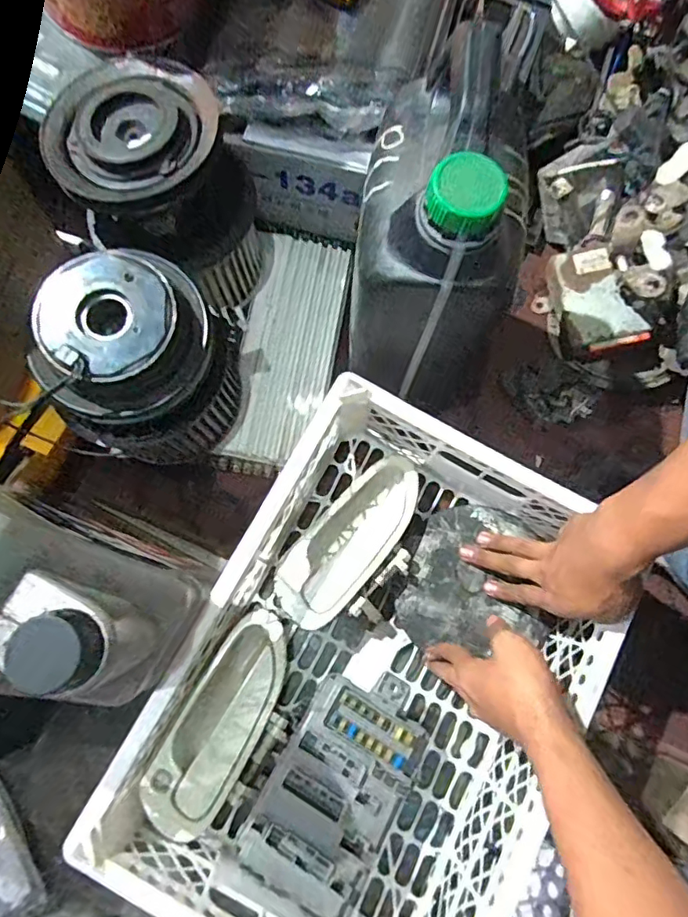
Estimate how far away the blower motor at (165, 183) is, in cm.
52.3
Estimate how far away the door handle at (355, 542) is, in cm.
56.1
